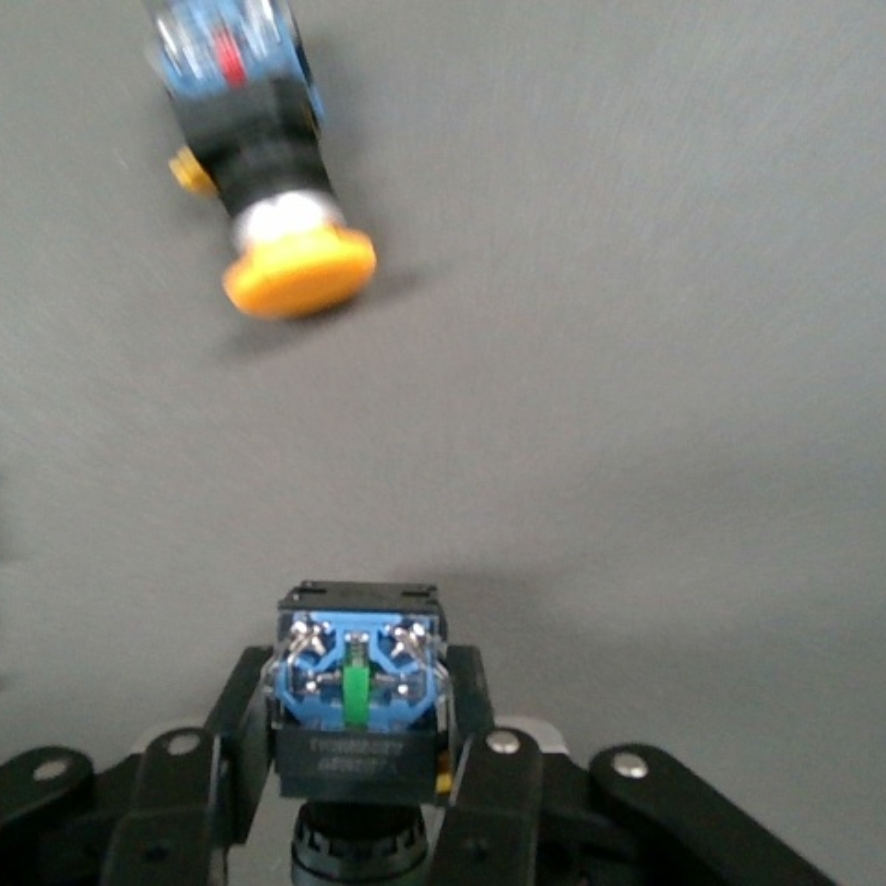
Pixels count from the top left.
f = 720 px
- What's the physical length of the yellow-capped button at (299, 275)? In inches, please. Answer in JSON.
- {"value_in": 1.5}
